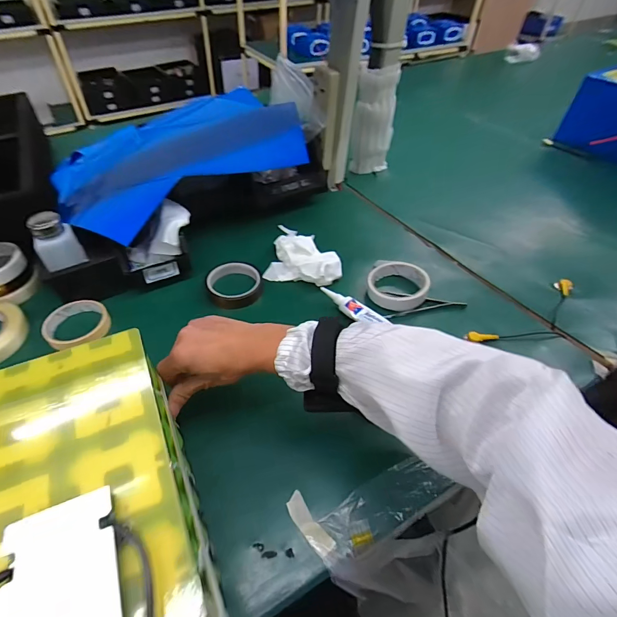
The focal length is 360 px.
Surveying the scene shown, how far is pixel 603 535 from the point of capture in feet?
0.62

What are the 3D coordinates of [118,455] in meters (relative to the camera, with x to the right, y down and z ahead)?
(-0.136, 0.106, 0.241)

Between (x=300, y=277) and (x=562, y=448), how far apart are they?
415 millimetres

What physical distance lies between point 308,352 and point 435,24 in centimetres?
215.5

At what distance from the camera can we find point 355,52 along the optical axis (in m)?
0.62

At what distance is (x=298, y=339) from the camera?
342 mm

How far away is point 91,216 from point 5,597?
50.9 centimetres

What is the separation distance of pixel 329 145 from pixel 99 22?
2356 mm

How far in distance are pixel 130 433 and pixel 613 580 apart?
28.9 cm

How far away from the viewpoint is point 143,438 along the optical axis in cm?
25.0

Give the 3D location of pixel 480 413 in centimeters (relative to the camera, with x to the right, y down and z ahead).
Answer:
(12.1, 7.6, 26.2)

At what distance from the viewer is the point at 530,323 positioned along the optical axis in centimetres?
53.4

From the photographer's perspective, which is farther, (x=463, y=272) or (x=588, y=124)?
(x=588, y=124)

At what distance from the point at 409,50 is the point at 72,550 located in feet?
7.25

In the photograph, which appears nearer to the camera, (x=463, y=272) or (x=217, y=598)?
(x=217, y=598)

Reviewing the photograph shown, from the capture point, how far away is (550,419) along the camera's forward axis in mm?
241

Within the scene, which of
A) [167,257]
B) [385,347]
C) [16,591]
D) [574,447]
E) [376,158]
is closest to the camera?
[16,591]

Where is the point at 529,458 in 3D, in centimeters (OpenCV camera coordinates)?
(13.4, 9.3, 22.7)

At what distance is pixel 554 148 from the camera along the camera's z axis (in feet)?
3.18

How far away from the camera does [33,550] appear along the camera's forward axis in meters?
0.19

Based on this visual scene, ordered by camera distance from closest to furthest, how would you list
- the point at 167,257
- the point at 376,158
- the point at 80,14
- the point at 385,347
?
the point at 385,347 → the point at 167,257 → the point at 376,158 → the point at 80,14

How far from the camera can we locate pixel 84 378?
0.29 m

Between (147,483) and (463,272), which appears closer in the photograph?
(147,483)
